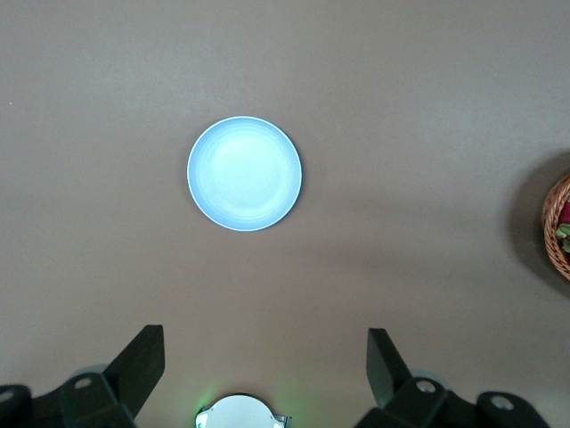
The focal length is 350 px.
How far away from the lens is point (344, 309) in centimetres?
68.2

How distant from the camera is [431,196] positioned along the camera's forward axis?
63.2cm

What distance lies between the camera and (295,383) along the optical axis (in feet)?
2.365

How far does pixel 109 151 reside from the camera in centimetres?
61.9

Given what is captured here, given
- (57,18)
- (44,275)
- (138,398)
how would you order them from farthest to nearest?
1. (44,275)
2. (57,18)
3. (138,398)

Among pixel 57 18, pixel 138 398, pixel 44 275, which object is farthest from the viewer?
pixel 44 275

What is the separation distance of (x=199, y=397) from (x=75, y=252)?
1.283 feet

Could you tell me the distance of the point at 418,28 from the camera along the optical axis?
0.571m

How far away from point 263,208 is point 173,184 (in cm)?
17.1

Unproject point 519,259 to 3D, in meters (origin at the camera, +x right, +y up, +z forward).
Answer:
(0.445, -0.079, 0.657)

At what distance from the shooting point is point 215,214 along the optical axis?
623mm

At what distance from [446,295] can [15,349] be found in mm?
884

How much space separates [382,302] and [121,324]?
526 millimetres

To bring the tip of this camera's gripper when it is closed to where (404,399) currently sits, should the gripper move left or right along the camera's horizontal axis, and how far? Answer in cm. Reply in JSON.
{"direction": "right", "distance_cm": 4.4}

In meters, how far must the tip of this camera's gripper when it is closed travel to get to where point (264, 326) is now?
0.552

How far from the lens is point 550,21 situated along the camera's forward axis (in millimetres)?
567

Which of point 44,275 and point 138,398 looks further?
point 44,275

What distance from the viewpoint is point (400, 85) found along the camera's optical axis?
23.25 inches

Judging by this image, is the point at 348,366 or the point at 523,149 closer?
the point at 523,149

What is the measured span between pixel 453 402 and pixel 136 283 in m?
0.674

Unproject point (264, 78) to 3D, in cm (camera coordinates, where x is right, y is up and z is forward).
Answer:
(-3.9, 23.9, 58.9)

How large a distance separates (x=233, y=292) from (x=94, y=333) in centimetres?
30.3

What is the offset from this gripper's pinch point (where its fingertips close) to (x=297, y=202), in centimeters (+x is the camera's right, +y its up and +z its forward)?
(2.9, 9.0, 47.1)

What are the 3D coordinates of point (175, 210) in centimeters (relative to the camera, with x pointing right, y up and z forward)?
(-20.8, 1.3, 64.2)

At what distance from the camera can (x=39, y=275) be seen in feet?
2.209

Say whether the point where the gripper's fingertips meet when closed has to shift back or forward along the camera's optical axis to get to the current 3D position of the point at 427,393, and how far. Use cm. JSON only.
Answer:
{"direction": "back", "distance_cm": 6.3}

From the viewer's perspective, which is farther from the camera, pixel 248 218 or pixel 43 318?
pixel 43 318
